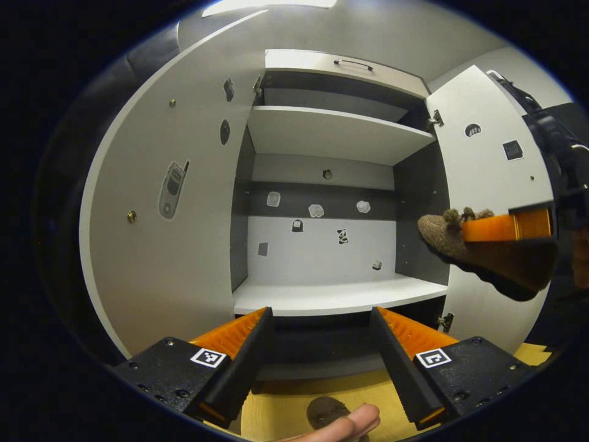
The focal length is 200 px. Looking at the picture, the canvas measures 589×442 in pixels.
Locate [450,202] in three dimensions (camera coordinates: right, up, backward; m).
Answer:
(0.342, 0.050, -0.332)

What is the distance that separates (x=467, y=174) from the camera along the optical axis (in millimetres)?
271

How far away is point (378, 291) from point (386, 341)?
0.340 meters

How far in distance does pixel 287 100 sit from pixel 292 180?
295 mm

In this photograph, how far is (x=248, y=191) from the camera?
53.2 cm

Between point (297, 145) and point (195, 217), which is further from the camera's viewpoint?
point (297, 145)

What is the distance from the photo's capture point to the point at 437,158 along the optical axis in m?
0.368

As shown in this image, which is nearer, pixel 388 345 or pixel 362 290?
pixel 388 345

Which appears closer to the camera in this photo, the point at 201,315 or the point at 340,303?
the point at 201,315

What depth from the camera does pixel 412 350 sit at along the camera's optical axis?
67mm

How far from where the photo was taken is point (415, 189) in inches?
18.90

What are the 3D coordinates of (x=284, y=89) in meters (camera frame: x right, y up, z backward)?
(-0.045, 0.424, -0.444)

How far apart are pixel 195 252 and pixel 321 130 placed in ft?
1.375

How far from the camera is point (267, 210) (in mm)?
569

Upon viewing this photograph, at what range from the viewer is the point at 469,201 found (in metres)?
0.274

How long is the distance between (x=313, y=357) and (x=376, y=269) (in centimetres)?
37.9

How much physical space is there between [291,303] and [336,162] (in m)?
0.486

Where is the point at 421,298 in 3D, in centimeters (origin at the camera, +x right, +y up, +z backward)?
(25.2, -18.2, -30.9)

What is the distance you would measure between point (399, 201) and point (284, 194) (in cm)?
37.1

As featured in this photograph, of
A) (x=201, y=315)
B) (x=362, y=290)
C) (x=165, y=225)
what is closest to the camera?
(x=165, y=225)

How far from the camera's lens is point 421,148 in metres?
0.433

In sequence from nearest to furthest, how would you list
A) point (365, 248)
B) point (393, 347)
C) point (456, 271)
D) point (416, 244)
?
point (393, 347) → point (456, 271) → point (416, 244) → point (365, 248)

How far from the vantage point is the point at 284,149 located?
0.553m
